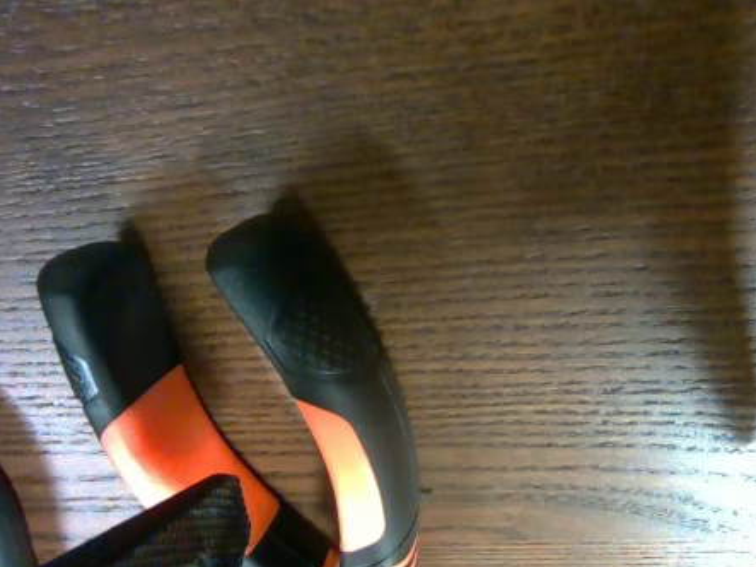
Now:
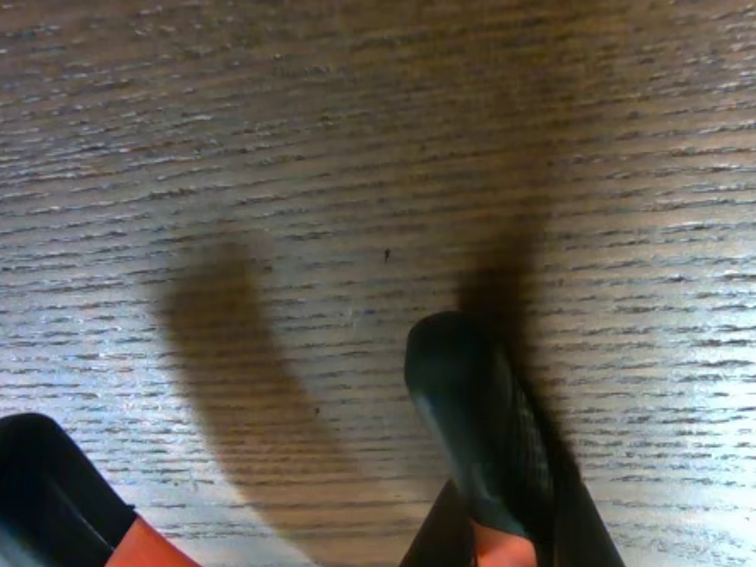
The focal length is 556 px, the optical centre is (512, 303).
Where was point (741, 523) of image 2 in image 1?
[702, 486]
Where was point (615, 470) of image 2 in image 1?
[592, 437]
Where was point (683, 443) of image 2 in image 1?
[650, 411]
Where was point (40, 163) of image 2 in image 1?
[114, 167]
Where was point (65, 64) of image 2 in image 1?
[146, 87]
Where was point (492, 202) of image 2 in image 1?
[490, 202]
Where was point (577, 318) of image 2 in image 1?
[560, 301]
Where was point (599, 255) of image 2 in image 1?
[578, 247]
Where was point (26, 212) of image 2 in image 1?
[97, 208]
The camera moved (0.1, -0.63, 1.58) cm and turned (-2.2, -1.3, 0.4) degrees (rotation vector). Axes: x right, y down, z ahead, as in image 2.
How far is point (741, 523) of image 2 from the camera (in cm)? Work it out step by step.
Same point in image 1: (702, 486)
Lens distortion: small
Without the rotation = (702, 486) rotated by (2.2, 1.3, -0.4) degrees = (715, 463)
Disparity in y = 463 - 523 = -60 px
Pixels from centre = 463 - 303 = 160 px
Depth = (focal length * move down - pixels from centre * move ahead) / disparity = (556 * (-0.63) - 160 * 1.58) / (-60) = (-350.28 - 252.8) / (-60) = -603.08 / (-60) = 10.1 cm
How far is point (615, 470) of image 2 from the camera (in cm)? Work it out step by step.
Same point in image 1: (592, 437)
Lens distortion: small
Without the rotation = (592, 437) rotated by (2.2, 1.3, -0.4) degrees = (605, 414)
Disparity in y = 414 - 470 = -56 px
Pixels from centre = 414 - 303 = 111 px
Depth = (focal length * move down - pixels from centre * move ahead) / disparity = (556 * (-0.63) - 111 * 1.58) / (-56) = (-350.28 - 175.38) / (-56) = -525.66 / (-56) = 9.4 cm
